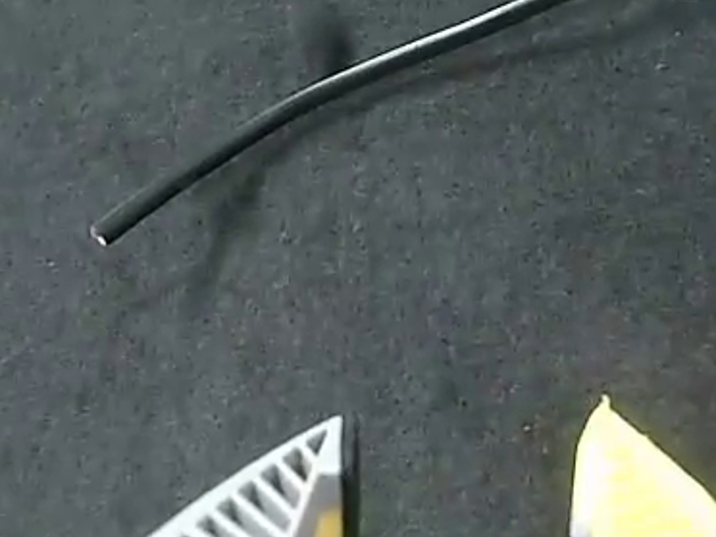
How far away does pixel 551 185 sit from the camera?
17.8cm

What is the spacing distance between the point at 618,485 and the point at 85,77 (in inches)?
7.06

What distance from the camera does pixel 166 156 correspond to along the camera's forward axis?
0.213m

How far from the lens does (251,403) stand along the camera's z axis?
0.182m

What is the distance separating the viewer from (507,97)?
189 millimetres

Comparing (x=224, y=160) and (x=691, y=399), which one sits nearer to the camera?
(x=691, y=399)

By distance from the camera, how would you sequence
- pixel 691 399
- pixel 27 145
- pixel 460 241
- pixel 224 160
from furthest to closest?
pixel 27 145
pixel 224 160
pixel 460 241
pixel 691 399

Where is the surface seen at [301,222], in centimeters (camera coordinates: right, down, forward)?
(-1.3, -1.0, 19.4)

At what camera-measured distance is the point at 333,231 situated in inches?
7.50

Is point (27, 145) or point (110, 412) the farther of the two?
point (27, 145)

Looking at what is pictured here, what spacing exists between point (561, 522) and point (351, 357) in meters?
0.053

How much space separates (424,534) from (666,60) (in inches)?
4.24

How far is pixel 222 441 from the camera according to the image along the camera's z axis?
0.181m

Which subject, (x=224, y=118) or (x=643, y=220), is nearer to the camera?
(x=643, y=220)

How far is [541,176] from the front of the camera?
0.180 m

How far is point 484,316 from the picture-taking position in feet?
0.565

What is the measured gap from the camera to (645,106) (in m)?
0.178

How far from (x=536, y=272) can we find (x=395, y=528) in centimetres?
5.7

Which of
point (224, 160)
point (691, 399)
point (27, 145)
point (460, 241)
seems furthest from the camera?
point (27, 145)

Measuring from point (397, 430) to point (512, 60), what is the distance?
0.085m

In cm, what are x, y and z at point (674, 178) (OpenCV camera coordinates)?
(6.2, -1.8, 17.1)

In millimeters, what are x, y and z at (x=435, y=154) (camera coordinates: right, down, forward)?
(17, -25, 189)

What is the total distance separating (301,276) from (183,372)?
0.033 meters
